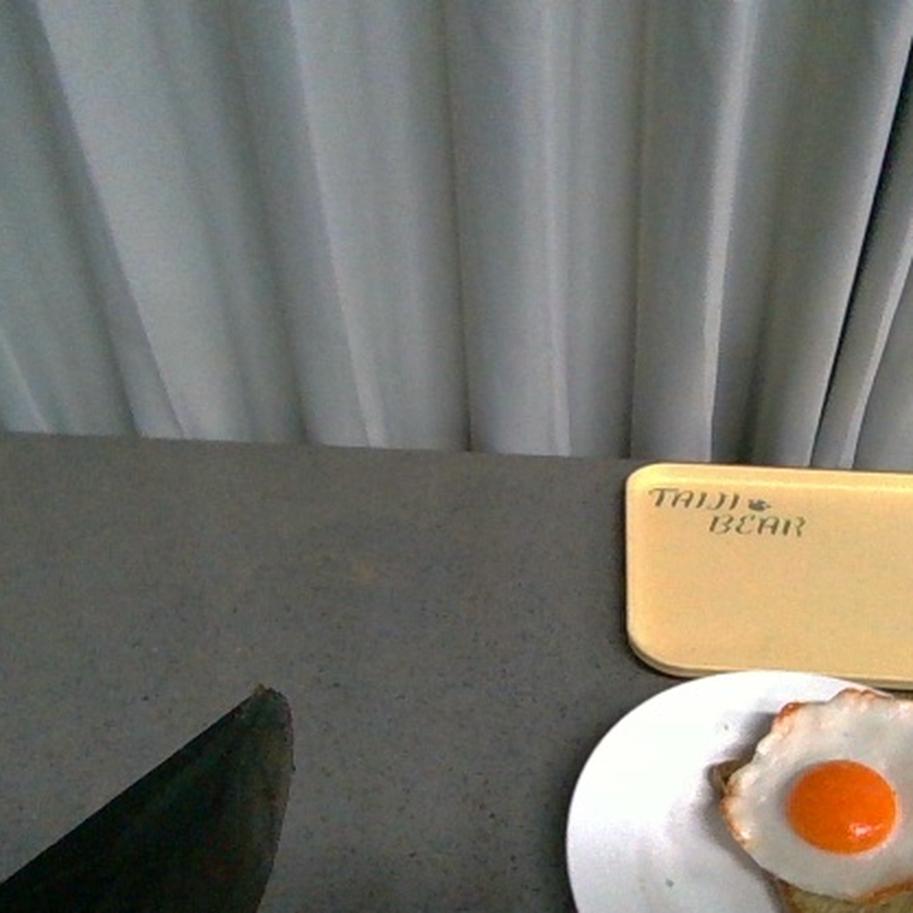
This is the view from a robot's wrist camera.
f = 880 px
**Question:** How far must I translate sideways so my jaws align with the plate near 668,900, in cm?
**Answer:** 3.7 cm to the right

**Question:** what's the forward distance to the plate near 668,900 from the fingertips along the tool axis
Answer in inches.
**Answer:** About 6.1 in

